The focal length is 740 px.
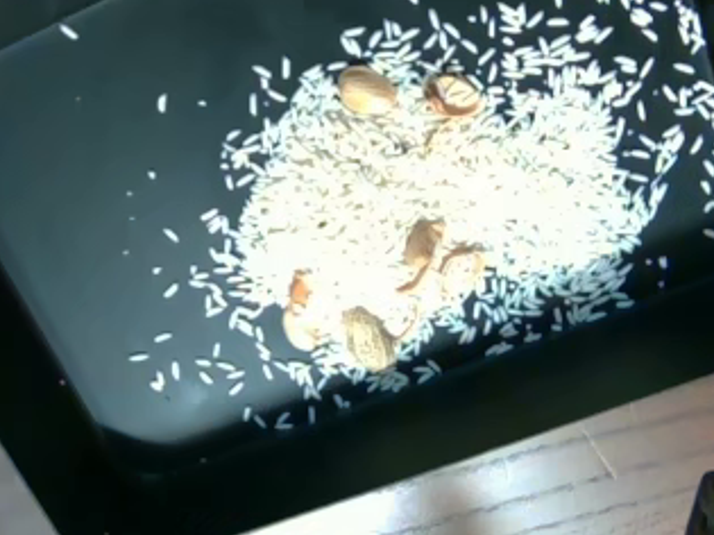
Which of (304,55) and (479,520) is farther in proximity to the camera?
(479,520)

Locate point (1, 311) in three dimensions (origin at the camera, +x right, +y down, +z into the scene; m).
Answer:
(-0.126, 0.016, 0.254)

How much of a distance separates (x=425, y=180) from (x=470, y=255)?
0.031m

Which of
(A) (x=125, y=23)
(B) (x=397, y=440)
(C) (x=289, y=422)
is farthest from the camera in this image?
(C) (x=289, y=422)

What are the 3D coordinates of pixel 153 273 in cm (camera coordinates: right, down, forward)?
(-7.3, 0.2, 25.9)

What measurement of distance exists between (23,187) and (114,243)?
3.6cm

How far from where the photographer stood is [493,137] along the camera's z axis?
244 millimetres

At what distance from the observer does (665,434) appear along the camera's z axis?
11.35 inches

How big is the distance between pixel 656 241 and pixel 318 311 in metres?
0.119

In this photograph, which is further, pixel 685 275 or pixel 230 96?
pixel 685 275

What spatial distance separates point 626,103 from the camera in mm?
243

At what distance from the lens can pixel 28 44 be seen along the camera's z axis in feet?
0.762

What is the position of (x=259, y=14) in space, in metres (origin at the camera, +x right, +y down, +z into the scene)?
(-0.031, -0.080, 0.231)

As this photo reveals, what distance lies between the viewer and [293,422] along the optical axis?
0.280 meters

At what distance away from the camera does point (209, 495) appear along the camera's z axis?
272 millimetres

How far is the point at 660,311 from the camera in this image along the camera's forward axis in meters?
0.264

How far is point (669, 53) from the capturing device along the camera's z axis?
238 mm

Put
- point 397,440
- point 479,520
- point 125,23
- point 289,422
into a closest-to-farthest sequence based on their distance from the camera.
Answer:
point 125,23 < point 397,440 < point 289,422 < point 479,520

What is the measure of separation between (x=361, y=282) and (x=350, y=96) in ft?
0.207

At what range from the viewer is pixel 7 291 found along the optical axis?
10.16 inches

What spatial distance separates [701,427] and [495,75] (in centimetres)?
15.8

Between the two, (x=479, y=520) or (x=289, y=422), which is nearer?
(x=289, y=422)

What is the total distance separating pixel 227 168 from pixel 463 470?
14.9 centimetres
